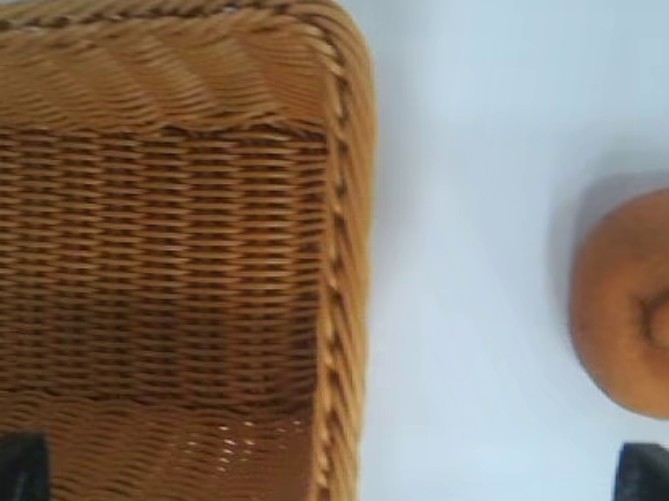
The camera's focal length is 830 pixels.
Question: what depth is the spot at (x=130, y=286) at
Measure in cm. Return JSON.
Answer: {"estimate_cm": 34.8}

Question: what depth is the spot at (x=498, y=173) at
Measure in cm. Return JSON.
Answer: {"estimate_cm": 31.2}

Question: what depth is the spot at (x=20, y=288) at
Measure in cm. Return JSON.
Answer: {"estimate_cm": 36.5}

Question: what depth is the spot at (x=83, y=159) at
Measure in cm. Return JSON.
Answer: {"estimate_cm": 35.5}

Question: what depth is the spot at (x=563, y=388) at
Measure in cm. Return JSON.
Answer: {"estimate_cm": 30.8}

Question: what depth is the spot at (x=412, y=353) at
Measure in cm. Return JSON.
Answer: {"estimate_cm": 32.3}

